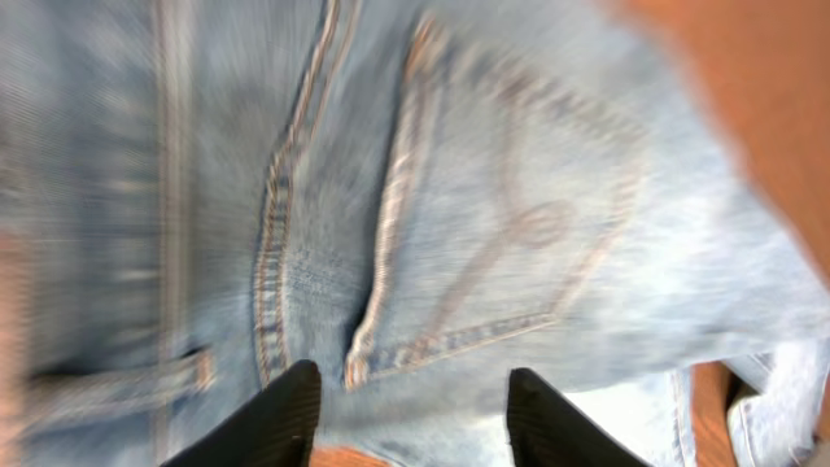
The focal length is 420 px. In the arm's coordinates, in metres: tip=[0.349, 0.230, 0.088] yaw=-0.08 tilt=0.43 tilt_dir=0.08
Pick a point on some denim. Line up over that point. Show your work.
Denim: at (407, 192)
Spot straight below the gripper: (318, 232)
Offset right in the image ≈ 0.041 m
Offset up in the image ≈ 0.013 m
Image right, in the arm's axes = (cos(yaw), sin(yaw)) = (cos(-0.08), sin(-0.08)) = (0.997, -0.080)
Image up, in the arm's axes = (-sin(yaw), cos(yaw)) = (0.080, 0.997)
Move = offset right * image right + offset up * image up = 0.041 * (0.997, -0.080) + 0.013 * (0.080, 0.997) = (0.042, 0.010) m
Goal = tip + move = (0.349, 0.230) + (0.042, 0.010) = (0.391, 0.240) m
Distance to move = sqrt(0.042^2 + 0.010^2) = 0.043 m
Lined up before moving (within 0.02 m)? 0.043 >= 0.02, so no
